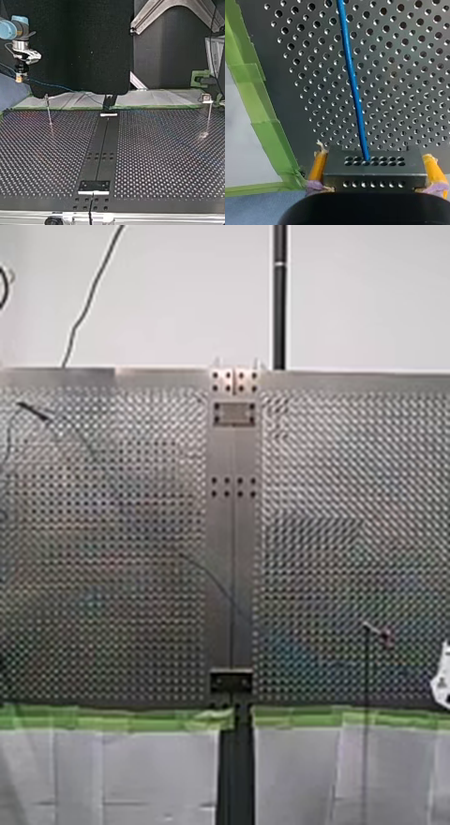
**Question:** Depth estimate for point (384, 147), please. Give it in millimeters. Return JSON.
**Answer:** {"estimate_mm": 437}

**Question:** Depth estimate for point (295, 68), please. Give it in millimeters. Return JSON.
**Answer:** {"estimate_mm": 380}

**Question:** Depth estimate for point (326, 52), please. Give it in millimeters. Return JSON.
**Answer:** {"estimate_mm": 361}

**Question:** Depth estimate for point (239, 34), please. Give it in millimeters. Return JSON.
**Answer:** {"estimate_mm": 364}

